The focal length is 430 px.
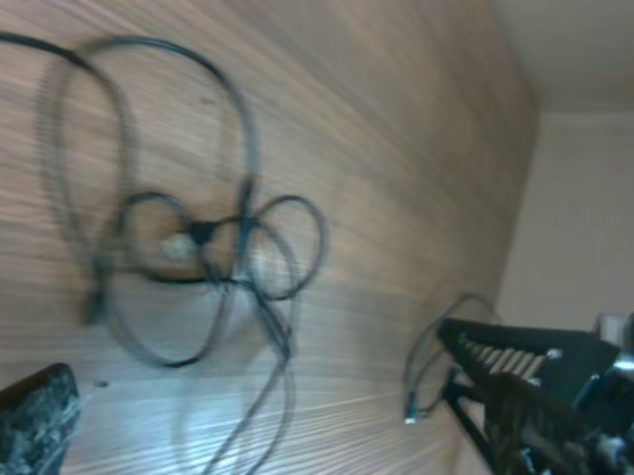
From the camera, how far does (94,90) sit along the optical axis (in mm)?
204

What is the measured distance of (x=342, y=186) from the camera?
1.246 feet

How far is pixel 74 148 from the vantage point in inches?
7.92

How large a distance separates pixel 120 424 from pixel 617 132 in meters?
0.874

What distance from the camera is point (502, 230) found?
0.765 m

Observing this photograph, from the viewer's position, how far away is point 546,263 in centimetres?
78.6

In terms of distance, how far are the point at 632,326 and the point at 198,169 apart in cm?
28.6

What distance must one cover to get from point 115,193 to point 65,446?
159 mm

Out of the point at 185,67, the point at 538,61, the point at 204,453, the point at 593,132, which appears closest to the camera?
the point at 185,67

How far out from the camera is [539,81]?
71.8 centimetres

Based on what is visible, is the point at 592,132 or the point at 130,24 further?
the point at 592,132

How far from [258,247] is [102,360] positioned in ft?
0.418

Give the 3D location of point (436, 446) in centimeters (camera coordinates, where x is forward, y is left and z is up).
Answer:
(69.7, -19.0, -33.6)

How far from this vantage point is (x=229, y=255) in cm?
29.1

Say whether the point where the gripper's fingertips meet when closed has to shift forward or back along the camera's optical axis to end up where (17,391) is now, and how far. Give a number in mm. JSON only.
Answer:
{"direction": "back", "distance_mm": 22}

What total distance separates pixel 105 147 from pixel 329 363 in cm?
28.5

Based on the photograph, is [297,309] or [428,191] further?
[428,191]

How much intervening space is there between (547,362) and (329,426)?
9.98 inches

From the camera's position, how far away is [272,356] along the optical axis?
0.344 m

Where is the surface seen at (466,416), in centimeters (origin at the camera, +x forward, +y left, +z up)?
(31.8, -10.8, -13.0)

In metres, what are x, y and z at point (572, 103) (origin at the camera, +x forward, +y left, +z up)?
(0.765, -0.438, 0.231)

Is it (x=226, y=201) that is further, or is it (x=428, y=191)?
(x=428, y=191)

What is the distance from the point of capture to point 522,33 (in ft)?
2.008

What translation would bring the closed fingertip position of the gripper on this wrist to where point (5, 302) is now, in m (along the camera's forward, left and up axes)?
(0.093, 0.137, 0.004)

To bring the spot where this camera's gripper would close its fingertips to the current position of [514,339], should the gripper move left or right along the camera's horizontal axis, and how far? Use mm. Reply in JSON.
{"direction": "right", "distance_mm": 119}

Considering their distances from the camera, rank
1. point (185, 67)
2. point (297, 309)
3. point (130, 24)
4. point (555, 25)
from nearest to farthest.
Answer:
point (130, 24), point (185, 67), point (297, 309), point (555, 25)

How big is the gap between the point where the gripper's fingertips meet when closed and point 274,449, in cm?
31.1
